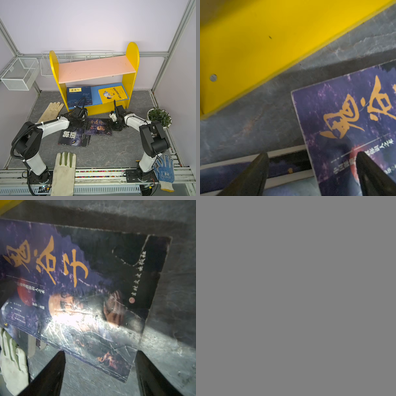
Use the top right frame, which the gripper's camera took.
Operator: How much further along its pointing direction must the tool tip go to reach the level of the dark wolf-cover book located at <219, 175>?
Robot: 1.7 centimetres
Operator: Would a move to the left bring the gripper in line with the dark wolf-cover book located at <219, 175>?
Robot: Yes
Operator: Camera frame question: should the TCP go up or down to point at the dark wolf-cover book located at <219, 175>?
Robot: Down
